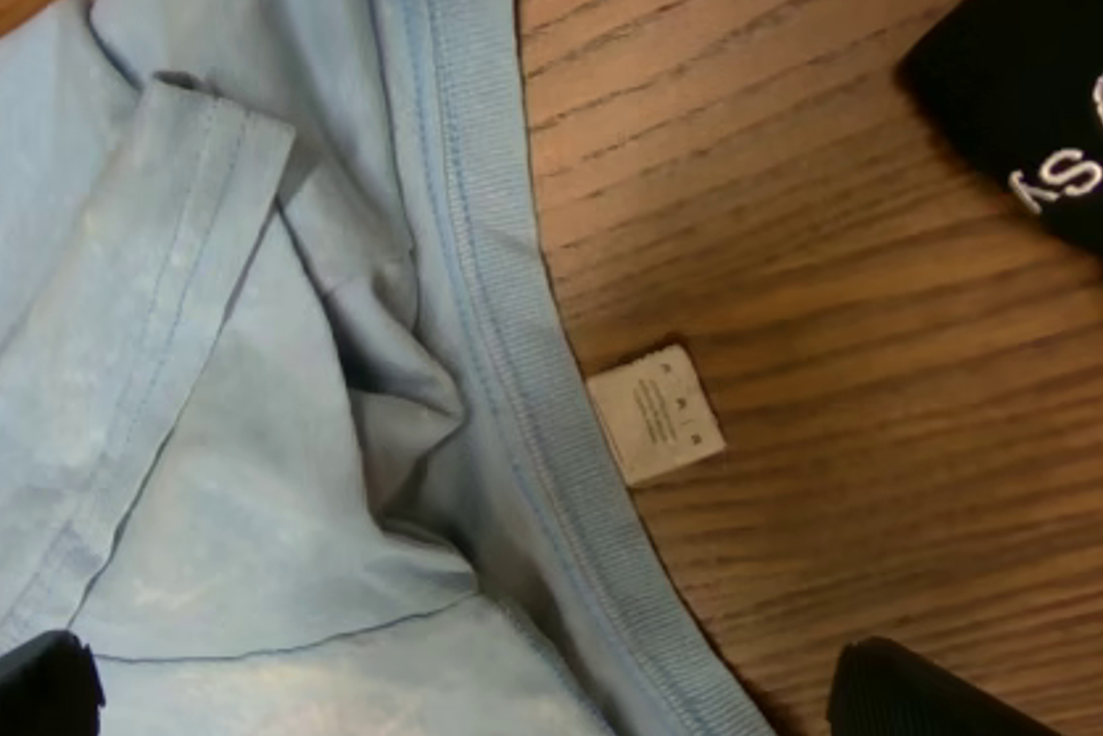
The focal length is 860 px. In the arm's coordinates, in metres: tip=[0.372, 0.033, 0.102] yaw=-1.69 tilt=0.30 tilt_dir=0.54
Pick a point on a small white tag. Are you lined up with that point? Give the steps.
Small white tag: at (647, 394)
Where the gripper would land: (551, 429)
Offset right in the picture ~ 0.021 m
Offset up in the picture ~ 0.010 m
Picture right, in the arm's axes = (cos(yaw), sin(yaw)) = (cos(-1.69), sin(-1.69)) = (-0.119, -0.993)
Picture up, in the arm's axes = (-sin(yaw), cos(yaw)) = (0.993, -0.119)
Move = offset right * picture right + offset up * picture up = 0.021 * (-0.119, -0.993) + 0.010 * (0.993, -0.119) = (0.007, -0.022) m
Goal = tip + move = (0.372, 0.033) + (0.007, -0.022) = (0.379, 0.011) m
Length of the move = sqrt(0.007**2 + (-0.022)**2) = 0.023 m
Lined up (within 0.02 m)? 0.023 >= 0.02, so no
